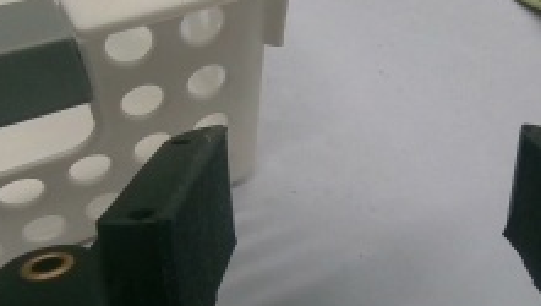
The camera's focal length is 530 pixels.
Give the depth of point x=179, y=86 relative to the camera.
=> 0.116 meters
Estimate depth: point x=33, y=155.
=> 0.114 meters
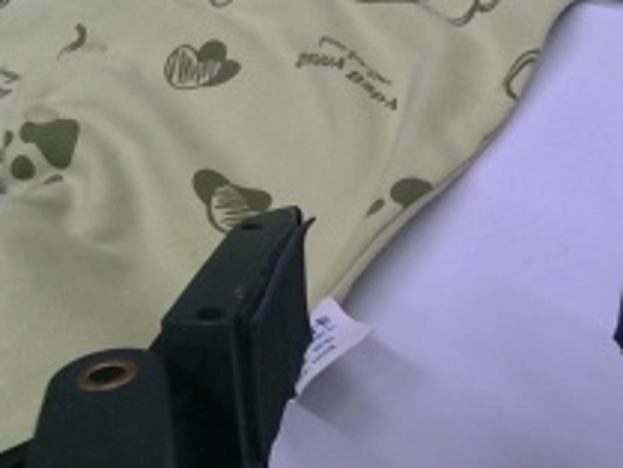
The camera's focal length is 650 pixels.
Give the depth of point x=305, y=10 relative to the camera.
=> 0.271 meters
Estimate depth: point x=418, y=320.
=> 0.169 meters
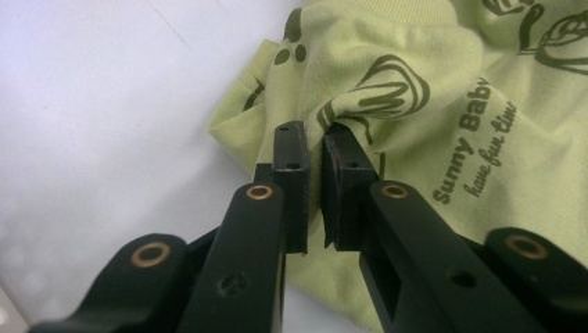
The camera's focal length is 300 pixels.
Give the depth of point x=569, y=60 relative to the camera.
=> 0.131 meters
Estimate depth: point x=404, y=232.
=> 0.062 meters
